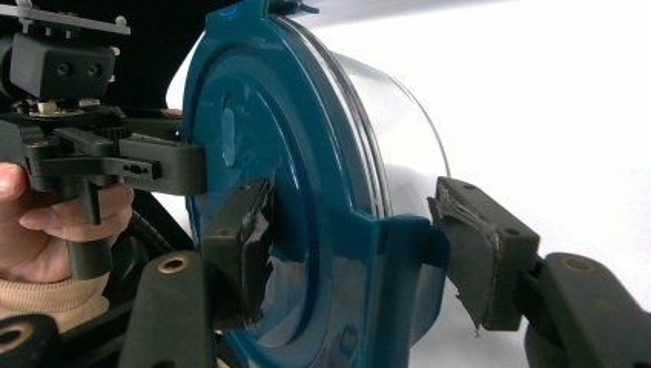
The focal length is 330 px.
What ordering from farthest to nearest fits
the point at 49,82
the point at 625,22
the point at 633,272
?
the point at 49,82
the point at 625,22
the point at 633,272

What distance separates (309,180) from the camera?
86 mm

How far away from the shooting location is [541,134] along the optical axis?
15.8 centimetres

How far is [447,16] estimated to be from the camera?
0.739 feet

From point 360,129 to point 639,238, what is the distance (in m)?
0.12

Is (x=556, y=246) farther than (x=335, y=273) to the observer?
Yes

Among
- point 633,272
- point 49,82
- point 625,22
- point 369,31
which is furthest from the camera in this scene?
point 369,31

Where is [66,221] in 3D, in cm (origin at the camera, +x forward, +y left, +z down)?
(20.6, 16.1, 2.4)

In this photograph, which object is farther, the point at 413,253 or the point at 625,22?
the point at 625,22

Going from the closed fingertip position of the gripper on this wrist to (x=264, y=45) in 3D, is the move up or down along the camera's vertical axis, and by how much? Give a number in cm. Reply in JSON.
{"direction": "up", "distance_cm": 4.7}

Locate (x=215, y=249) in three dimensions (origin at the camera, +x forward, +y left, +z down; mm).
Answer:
(66, 22, 13)

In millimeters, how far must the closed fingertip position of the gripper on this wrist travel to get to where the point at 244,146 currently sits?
43

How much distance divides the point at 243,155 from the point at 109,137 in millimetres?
129

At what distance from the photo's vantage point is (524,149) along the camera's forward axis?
161mm

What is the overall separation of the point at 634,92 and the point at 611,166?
1.35 inches

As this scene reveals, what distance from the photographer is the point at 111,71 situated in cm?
21.6

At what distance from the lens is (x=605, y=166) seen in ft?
0.45

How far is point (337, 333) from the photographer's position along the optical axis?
84mm

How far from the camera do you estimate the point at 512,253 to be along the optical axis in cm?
6.7

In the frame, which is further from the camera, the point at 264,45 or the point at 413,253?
the point at 264,45

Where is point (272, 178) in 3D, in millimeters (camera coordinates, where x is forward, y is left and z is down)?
(99, 16, -1)

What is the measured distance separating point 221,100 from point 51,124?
11.3 cm

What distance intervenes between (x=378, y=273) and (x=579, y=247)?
11.0 cm

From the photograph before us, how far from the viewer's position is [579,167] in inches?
5.63

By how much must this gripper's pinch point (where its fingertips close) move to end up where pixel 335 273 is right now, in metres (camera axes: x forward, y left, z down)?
(-0.031, 0.006, 0.015)

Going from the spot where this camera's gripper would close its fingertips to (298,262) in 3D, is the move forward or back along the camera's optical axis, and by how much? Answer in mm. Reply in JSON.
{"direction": "back", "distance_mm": 20}

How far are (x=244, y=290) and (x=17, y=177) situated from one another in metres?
0.17
